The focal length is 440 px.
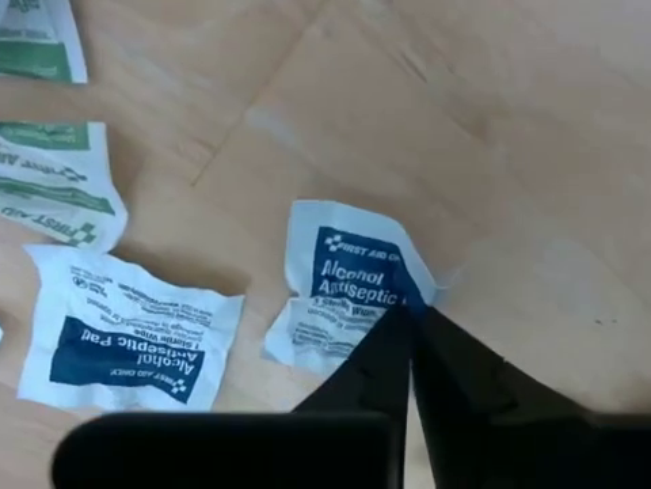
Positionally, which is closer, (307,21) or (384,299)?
(307,21)

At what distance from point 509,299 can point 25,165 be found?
0.347 ft

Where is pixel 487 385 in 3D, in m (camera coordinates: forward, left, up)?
(0.063, -0.024, -0.021)

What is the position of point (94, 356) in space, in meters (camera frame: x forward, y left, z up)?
(0.121, 0.061, -0.030)

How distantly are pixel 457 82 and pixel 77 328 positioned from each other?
0.108 metres

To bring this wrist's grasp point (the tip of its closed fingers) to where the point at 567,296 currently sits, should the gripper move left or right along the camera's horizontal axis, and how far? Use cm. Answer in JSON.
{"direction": "right", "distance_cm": 3.6}

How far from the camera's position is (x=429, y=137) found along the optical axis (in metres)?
0.083

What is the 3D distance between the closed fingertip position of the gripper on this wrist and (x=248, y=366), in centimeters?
4.4

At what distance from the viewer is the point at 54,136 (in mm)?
87

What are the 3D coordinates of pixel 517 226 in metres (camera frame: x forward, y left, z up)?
(0.090, -0.041, 0.004)

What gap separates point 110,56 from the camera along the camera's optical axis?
82 millimetres

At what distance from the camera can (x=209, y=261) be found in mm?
104

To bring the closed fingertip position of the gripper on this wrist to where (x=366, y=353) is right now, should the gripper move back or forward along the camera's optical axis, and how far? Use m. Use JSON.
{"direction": "back", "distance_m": 0.032}

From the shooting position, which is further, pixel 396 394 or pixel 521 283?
pixel 521 283

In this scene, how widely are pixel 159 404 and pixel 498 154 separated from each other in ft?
0.369

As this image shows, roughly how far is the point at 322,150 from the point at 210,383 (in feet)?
0.246

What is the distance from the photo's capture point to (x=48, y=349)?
12.1 cm

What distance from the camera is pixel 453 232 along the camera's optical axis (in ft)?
0.303

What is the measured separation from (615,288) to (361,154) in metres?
0.065

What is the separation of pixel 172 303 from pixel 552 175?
90 millimetres

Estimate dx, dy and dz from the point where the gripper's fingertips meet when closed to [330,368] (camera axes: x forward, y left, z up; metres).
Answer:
(0.009, 0.018, -0.014)

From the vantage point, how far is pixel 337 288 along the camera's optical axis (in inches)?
4.06

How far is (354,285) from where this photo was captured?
0.102 meters

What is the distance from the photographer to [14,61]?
82mm
